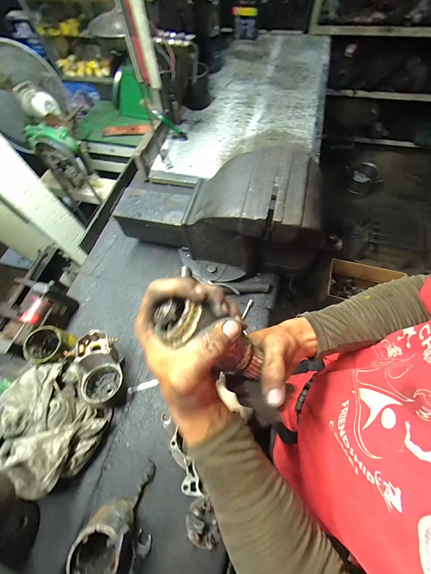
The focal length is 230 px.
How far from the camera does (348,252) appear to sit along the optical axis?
5.605ft

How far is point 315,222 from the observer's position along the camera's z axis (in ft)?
1.39

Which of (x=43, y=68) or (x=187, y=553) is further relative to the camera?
(x=43, y=68)

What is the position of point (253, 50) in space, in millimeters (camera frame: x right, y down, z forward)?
(199, -1244, 1200)

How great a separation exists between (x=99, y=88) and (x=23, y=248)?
999 millimetres

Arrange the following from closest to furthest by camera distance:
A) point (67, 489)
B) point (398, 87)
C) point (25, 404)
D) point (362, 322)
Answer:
point (362, 322) < point (25, 404) < point (67, 489) < point (398, 87)

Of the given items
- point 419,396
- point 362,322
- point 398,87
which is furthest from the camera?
point 398,87

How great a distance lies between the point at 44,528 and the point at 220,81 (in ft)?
5.33

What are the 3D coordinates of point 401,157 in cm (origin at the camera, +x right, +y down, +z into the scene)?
(169.4, -118.5, 207.5)

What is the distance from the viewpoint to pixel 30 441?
1.295 ft

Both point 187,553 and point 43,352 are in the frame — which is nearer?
point 187,553

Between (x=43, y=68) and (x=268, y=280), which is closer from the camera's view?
(x=268, y=280)

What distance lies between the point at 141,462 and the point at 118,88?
1.41 meters

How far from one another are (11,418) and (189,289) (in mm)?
445

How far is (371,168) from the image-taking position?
1904mm

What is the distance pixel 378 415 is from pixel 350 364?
0.13m

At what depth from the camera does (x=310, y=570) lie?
0.20 m

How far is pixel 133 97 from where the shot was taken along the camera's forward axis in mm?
1043

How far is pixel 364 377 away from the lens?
11.24 inches

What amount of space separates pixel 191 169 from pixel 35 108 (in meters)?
0.88

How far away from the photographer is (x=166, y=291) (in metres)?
0.19

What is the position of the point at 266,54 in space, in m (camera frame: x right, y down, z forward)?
(0.276, -1.255, 1.228)

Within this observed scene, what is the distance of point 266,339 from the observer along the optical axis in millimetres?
256
